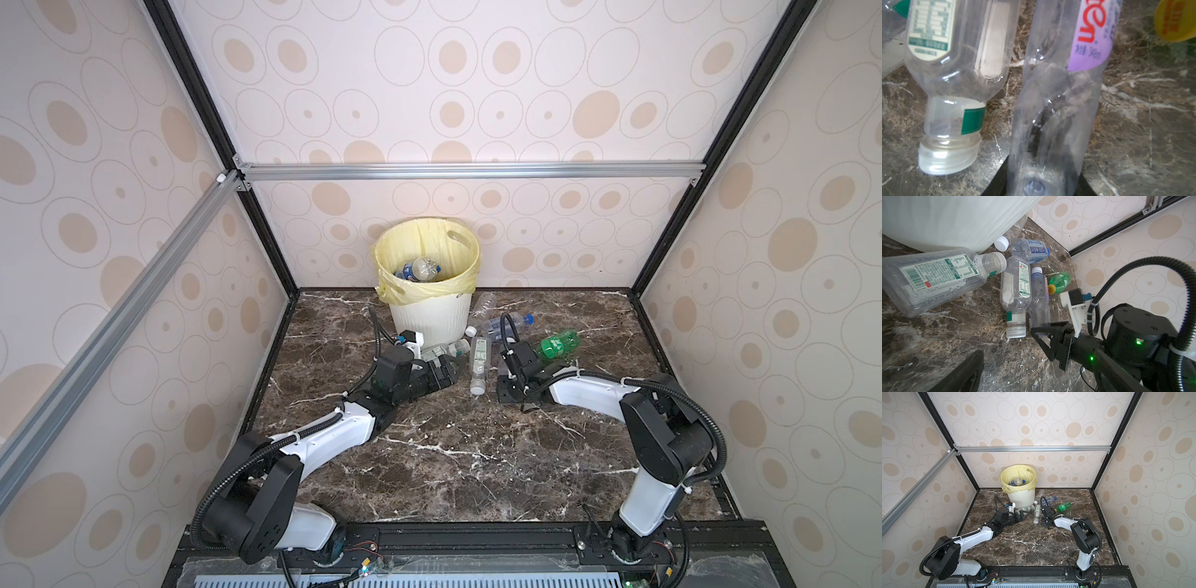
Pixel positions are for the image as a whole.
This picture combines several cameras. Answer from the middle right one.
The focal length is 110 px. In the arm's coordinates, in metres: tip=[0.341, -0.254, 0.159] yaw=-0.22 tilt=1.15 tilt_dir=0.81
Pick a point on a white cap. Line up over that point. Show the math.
White cap: pixel (1001, 243)
Going straight down, the gripper lands at: (968, 353)
Error right in the picture ≈ 0.010 m
Error up in the picture ≈ 0.220 m
Picture right, in the arm's axes = (cos(yaw), sin(yaw)) = (cos(-0.22), sin(-0.22)) = (0.976, -0.218)
Picture up, in the arm's axes = (-sin(yaw), cos(yaw)) = (0.218, 0.976)
Move = error right * picture right + error up * picture up = 0.010 * (0.976, -0.218) + 0.220 * (0.218, 0.976) = (0.058, 0.213) m
Goal = tip + move = (0.341, -0.254) + (0.058, 0.213) = (0.399, -0.041) m
Distance to move = sqrt(0.058^2 + 0.213^2) = 0.221 m
Lined up to begin with (within 0.02 m)? 0.221 >= 0.02, so no
